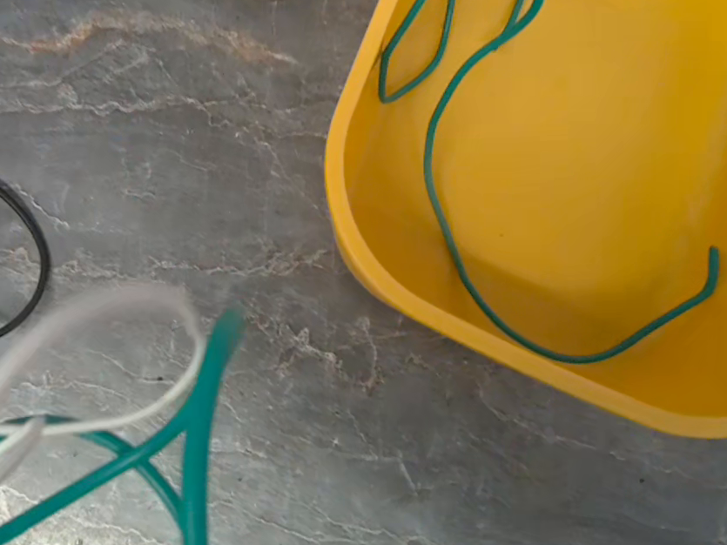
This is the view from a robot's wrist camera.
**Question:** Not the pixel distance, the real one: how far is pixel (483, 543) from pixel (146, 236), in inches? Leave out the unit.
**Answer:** 7.0

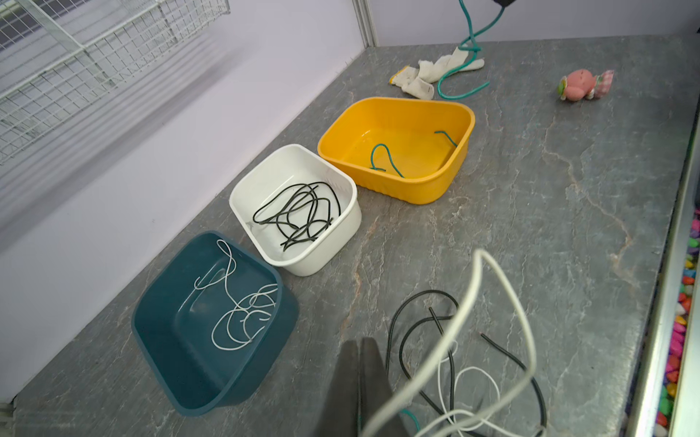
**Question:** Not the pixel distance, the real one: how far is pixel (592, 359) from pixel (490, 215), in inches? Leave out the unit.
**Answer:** 6.6

